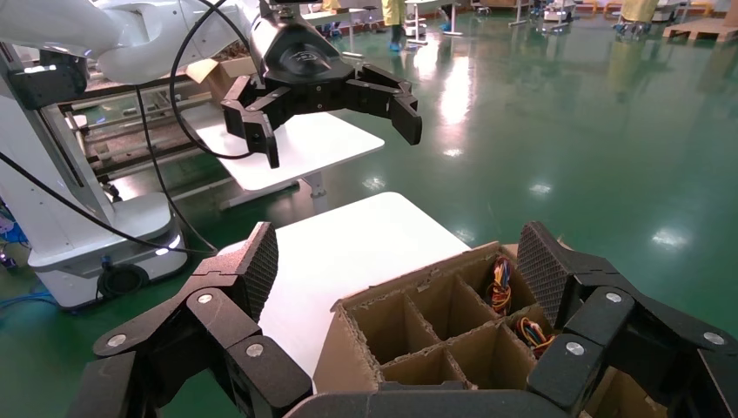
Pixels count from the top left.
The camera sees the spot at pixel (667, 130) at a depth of 2.71 m.
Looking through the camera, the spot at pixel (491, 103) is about 3.41 m away.
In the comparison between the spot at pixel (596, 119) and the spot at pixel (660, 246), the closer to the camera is the spot at pixel (660, 246).
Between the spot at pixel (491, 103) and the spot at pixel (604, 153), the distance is 1.18 m.
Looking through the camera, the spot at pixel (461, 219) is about 2.04 m away.
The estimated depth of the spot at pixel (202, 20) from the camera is 0.45 m.
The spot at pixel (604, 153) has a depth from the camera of 2.50 m.
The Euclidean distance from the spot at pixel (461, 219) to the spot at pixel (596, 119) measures 1.75 m.
